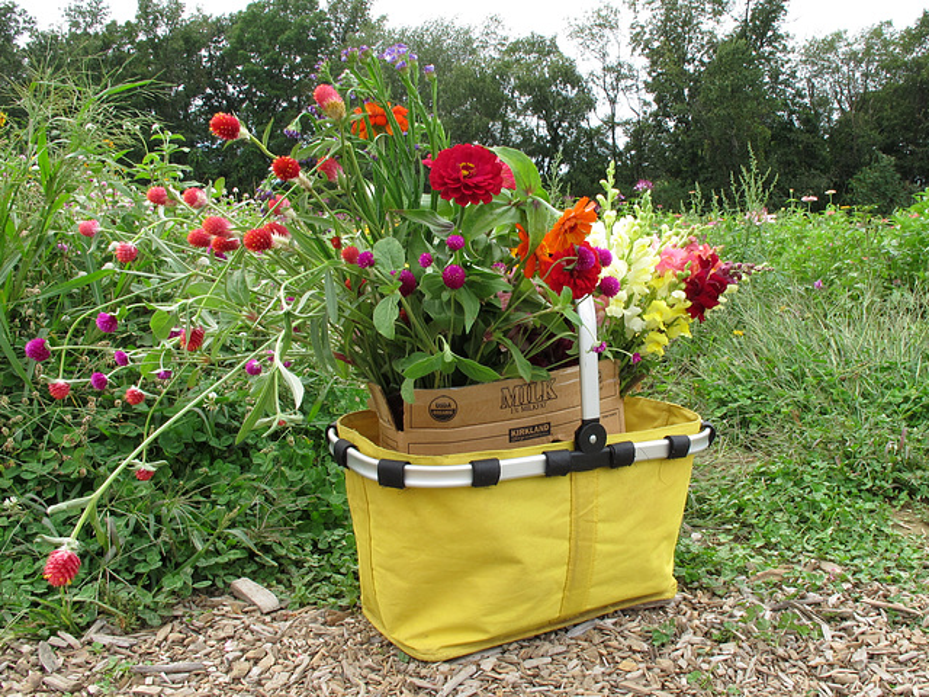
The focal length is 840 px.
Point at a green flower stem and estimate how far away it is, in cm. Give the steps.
Position in the image: (148, 442)
Opposite edges: (71, 530), (269, 341)
Size in pixels = √((269 - 71)² + (530 - 341)²) = 274 px
Real size ≈ 29.0 cm
Depth = focal length · real size / size in pixels = 840 · 29.0 / 274 = 88.9 cm
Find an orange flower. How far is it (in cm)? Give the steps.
Position in the image: (379, 119)
Opposite edges: (352, 124), (405, 116)
Size in pixels = √((405 - 352)² + (124 - 116)²) = 54 px
Real size ≈ 6.8 cm
Depth = focal length · real size / size in pixels = 840 · 6.8 / 54 = 105.8 cm
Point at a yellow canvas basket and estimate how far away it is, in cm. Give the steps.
Position in the image: (516, 529)
Opposite edges: (359, 561), (684, 497)
Size in pixels = √((684 - 359)² + (561 - 497)²) = 331 px
Real size ≈ 44.1 cm
Depth = focal length · real size / size in pixels = 840 · 44.1 / 331 = 111.9 cm
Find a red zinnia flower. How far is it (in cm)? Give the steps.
Position in the image: (468, 174)
Opposite edges: (430, 172), (502, 177)
Size in pixels = √((502 - 430)² + (177 - 172)²) = 72 px
Real size ≈ 8.0 cm
Depth = focal length · real size / size in pixels = 840 · 8.0 / 72 = 93.3 cm
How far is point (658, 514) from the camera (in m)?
1.20
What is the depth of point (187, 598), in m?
1.31
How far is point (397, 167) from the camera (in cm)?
104.3
